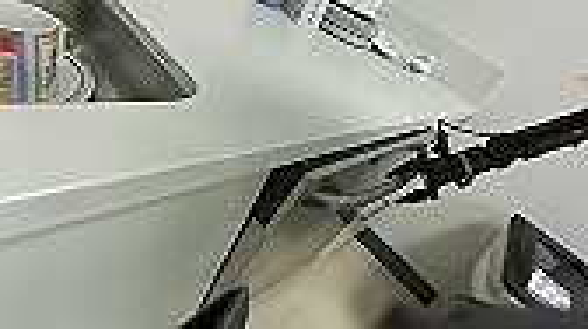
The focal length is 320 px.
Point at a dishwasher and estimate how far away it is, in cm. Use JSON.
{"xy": [285, 211], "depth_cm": 57.7}
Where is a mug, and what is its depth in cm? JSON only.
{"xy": [26, 78], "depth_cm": 40.5}
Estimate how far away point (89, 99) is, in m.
0.502
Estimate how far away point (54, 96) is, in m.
0.454
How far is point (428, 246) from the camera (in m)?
1.513
